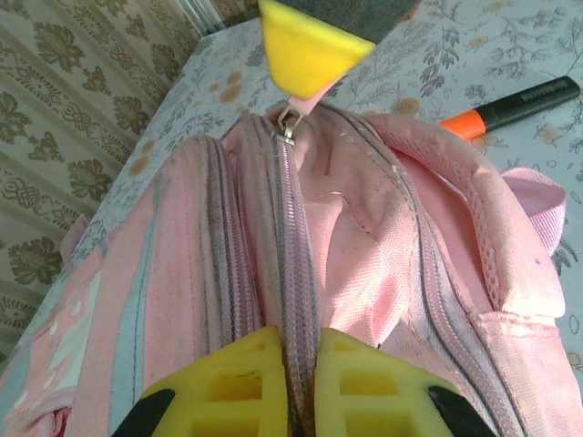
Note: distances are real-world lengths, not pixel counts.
Checking: how far is point (x=174, y=75) from point (x=523, y=348)? No need to be exact. Use a full sentence. Answer: Point (x=174, y=75) and point (x=523, y=348) sit about 73 centimeters from each other.
Tell me the distance from the viewpoint to point (x=523, y=348). No need to be exact. Use a full sentence. Answer: Point (x=523, y=348) lies at roughly 12 centimeters from the camera.
Are the camera and point (x=174, y=75) less than 28 centimeters apart? Answer: No
Say the depth of point (x=490, y=100). No need to be exact. Use a full sentence. Answer: The estimated depth of point (x=490, y=100) from the camera is 32 centimeters.
Looking at this photo, what's the depth of point (x=413, y=311)? No need to be exact. Use a full sentence. Answer: From the lens, point (x=413, y=311) is about 11 centimeters away.
camera to point (x=227, y=279) distance pls
No need to be exact. Use a full sentence. Answer: Looking through the camera, point (x=227, y=279) is about 11 centimeters away.
